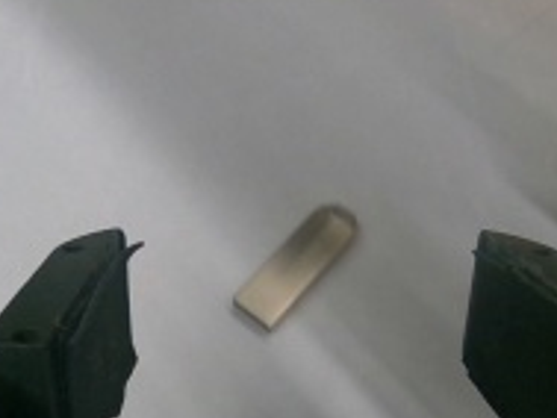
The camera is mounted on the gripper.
I need to know: is the spot at pixel [249, 154] nearer the camera than the spot at pixel [22, 413] is?
=> No.
From where this photo was taken, how far away is the spot at pixel [184, 125]? Give it in cm.
=> Roughly 19.3 cm.
Which of the two, the spot at pixel [281, 369] or the spot at pixel [502, 54], is further from the camera?
=> The spot at pixel [502, 54].
